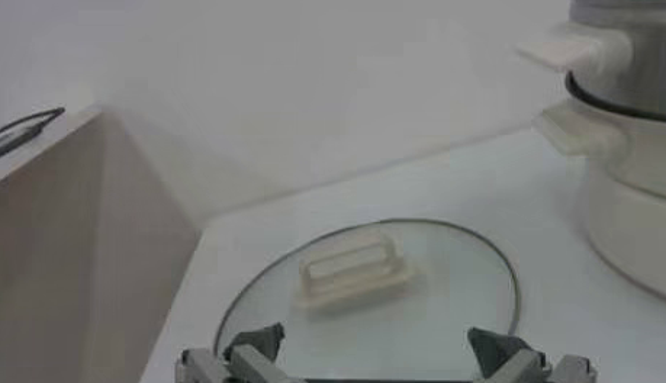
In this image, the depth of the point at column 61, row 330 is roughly 80.5 cm.
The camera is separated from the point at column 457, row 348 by 35.5 cm.
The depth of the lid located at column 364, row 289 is 40.4 cm.
